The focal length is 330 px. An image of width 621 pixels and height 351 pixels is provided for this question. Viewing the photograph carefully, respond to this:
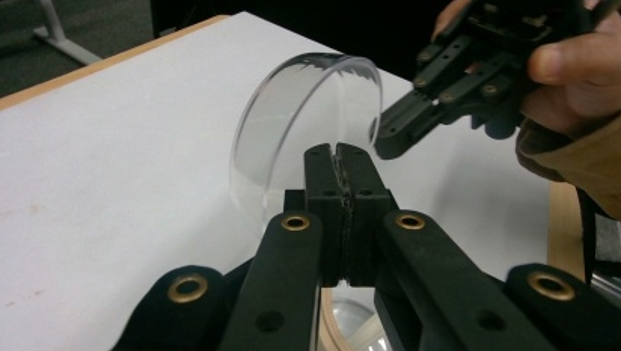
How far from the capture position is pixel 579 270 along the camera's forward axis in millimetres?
305

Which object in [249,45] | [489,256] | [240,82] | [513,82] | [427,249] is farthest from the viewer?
[249,45]

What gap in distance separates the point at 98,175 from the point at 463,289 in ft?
0.995

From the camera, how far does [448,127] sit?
0.436 metres

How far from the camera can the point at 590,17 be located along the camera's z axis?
0.173 m

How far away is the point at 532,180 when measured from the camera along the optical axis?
389 millimetres

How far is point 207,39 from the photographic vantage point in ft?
1.556

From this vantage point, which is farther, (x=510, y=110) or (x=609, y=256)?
(x=609, y=256)

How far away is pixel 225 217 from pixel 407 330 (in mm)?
223

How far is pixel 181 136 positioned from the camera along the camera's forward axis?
1.078 feet

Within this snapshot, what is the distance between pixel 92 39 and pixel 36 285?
5.260 ft

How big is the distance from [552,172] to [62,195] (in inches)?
15.59

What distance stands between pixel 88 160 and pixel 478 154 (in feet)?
1.385

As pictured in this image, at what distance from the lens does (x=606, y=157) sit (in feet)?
0.711

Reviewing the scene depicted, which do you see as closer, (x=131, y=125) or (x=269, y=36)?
(x=131, y=125)

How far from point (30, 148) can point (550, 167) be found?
43.3 centimetres

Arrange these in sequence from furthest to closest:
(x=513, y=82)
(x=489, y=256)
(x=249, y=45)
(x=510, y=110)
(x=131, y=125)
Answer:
(x=249, y=45) > (x=131, y=125) > (x=489, y=256) > (x=510, y=110) > (x=513, y=82)

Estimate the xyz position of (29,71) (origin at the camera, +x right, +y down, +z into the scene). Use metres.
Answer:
(-1.093, -0.405, 1.265)

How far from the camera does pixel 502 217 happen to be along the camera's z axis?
33.5 cm

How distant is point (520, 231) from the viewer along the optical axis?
1.071ft

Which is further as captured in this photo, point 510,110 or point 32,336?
point 510,110

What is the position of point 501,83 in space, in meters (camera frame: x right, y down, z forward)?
(0.106, -0.051, 0.181)

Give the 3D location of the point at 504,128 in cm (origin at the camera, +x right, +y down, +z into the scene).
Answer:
(15.1, -3.6, 25.3)
